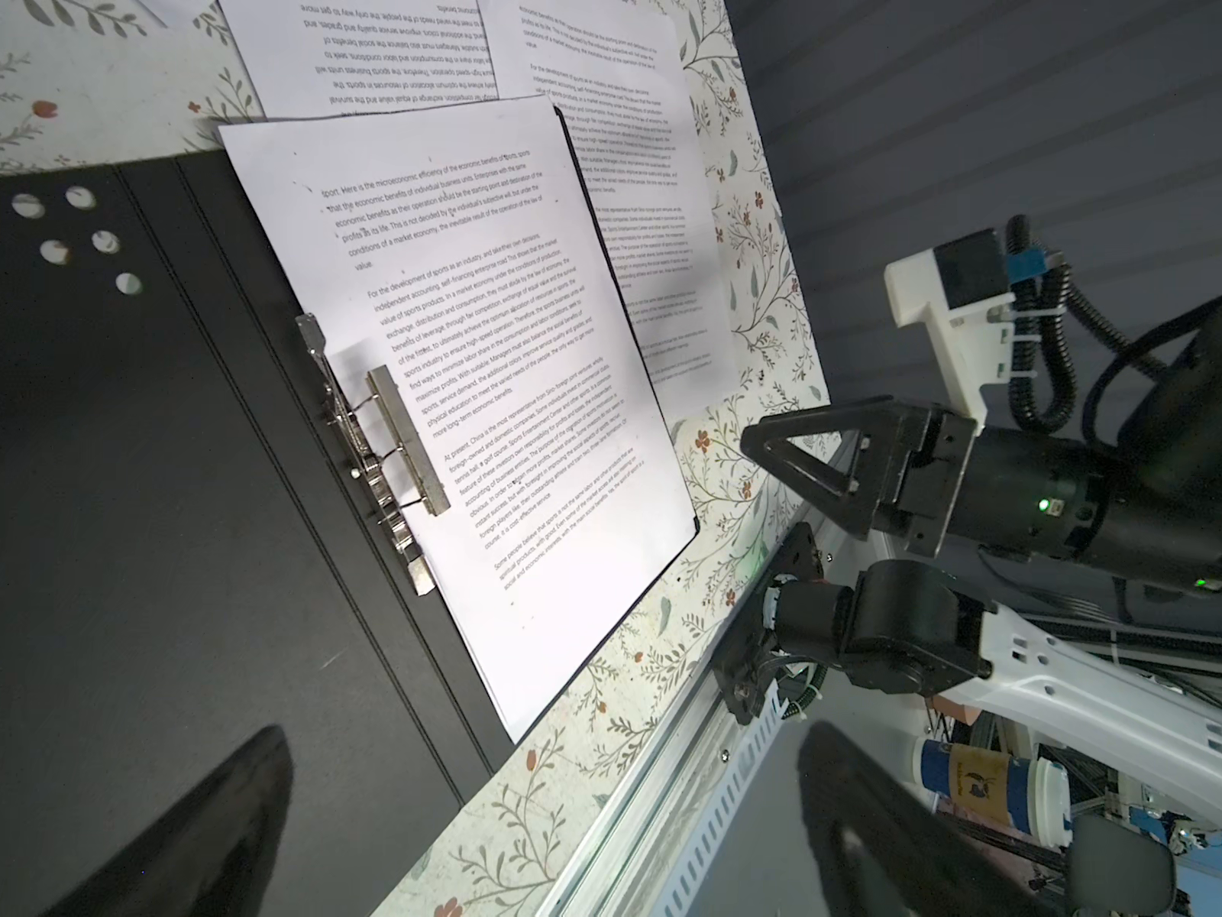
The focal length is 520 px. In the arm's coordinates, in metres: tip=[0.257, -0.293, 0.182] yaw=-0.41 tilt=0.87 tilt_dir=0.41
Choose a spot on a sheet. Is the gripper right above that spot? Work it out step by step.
Sheet: pixel (352, 55)
Going straight down, the gripper lands at: (295, 627)
Offset right in the picture: about 0.010 m
Offset up in the picture: about 0.256 m
Picture right, in the arm's axes = (cos(yaw), sin(yaw)) = (cos(-0.41), sin(-0.41)) = (0.917, -0.399)
Picture up, in the arm's axes = (-sin(yaw), cos(yaw)) = (0.399, 0.917)
Move = offset right * picture right + offset up * picture up = 0.010 * (0.917, -0.399) + 0.256 * (0.399, 0.917) = (0.111, 0.231) m
Goal = tip + move = (0.257, -0.293) + (0.111, 0.231) = (0.368, -0.062) m
Distance to move = sqrt(0.111^2 + 0.231^2) = 0.256 m
Lined up (within 0.02 m)? 0.256 >= 0.02, so no
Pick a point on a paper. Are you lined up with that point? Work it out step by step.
Paper: pixel (423, 215)
Going straight down, the gripper lands at: (295, 627)
Offset right in the picture: about 0.051 m
Offset up in the picture: about 0.194 m
Picture right, in the arm's axes = (cos(yaw), sin(yaw)) = (cos(-0.41), sin(-0.41)) = (0.917, -0.399)
Picture up, in the arm's axes = (-sin(yaw), cos(yaw)) = (0.399, 0.917)
Move = offset right * picture right + offset up * picture up = 0.051 * (0.917, -0.399) + 0.194 * (0.399, 0.917) = (0.124, 0.158) m
Goal = tip + move = (0.257, -0.293) + (0.124, 0.158) = (0.381, -0.135) m
Distance to move = sqrt(0.124^2 + 0.158^2) = 0.201 m
Lined up (within 0.02 m)? 0.201 >= 0.02, so no
